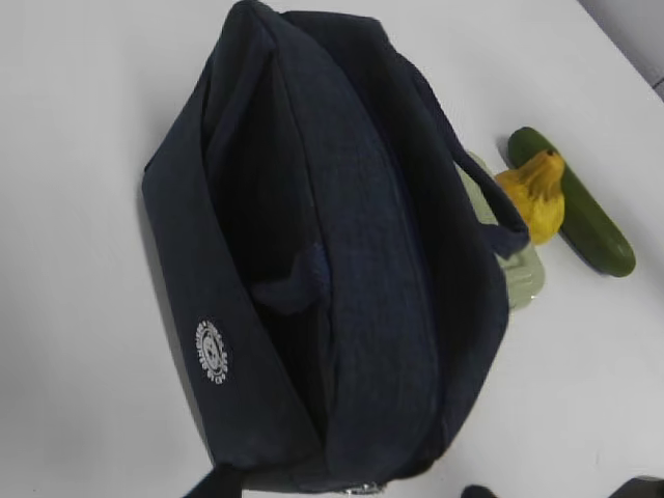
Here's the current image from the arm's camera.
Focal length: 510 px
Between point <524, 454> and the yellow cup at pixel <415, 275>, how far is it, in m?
The camera can't see the yellow cup from here.
